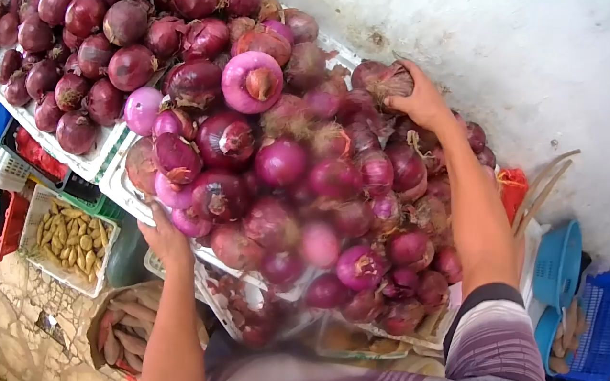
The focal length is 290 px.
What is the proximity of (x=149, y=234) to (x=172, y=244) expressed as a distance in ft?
0.179

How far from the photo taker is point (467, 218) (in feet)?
1.250

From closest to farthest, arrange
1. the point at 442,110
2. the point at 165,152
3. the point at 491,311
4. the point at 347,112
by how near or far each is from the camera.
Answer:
the point at 491,311, the point at 165,152, the point at 442,110, the point at 347,112

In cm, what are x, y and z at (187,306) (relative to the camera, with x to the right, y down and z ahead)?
(-19.0, 18.8, 42.0)

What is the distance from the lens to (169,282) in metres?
0.424

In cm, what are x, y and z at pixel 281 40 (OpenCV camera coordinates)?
(-4.4, -26.6, 47.0)

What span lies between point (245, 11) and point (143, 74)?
243 mm

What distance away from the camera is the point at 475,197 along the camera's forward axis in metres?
0.384

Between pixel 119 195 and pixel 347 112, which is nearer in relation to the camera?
pixel 119 195

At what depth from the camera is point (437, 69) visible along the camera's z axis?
63.0 cm

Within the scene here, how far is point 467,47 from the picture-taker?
1.743 feet

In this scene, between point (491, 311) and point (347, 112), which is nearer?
point (491, 311)

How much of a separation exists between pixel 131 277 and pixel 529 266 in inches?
65.44

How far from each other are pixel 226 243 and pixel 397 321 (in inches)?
15.54

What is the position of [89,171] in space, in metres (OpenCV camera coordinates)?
(-0.396, -0.028, 0.432)

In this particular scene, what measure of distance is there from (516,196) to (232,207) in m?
0.846

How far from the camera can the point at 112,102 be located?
0.415 m

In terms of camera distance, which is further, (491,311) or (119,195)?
(119,195)

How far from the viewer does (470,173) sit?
40.5cm

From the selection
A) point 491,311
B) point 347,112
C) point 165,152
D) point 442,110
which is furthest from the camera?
point 347,112

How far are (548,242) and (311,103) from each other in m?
1.076

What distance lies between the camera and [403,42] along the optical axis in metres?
0.602

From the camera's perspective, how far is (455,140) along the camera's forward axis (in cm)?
42.5
